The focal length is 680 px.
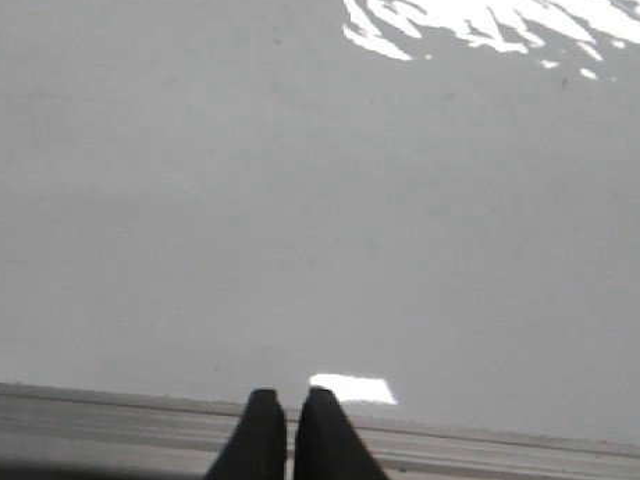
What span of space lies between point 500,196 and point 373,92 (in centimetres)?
4.5

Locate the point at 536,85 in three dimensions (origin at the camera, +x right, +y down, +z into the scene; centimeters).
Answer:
(6.0, -4.3, 19.3)

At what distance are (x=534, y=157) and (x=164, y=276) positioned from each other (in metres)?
0.105

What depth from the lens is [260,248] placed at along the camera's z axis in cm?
18.2

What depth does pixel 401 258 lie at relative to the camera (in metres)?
0.184

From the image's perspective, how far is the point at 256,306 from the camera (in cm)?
17.9

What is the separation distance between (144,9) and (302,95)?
4.9 cm

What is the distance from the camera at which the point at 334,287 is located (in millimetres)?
182

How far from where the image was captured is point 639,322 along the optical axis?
0.187 m

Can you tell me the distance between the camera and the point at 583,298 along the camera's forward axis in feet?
0.613

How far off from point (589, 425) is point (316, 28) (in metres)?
0.128

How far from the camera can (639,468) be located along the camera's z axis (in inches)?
7.02

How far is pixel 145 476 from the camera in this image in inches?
6.45

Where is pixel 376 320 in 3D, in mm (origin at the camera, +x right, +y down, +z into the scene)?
(15, 21, 181)

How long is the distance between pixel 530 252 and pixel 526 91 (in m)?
0.045

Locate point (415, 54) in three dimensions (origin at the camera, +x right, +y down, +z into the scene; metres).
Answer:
(0.026, -0.051, 0.191)

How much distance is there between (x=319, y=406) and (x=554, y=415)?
10.1cm

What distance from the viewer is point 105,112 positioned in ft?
0.599
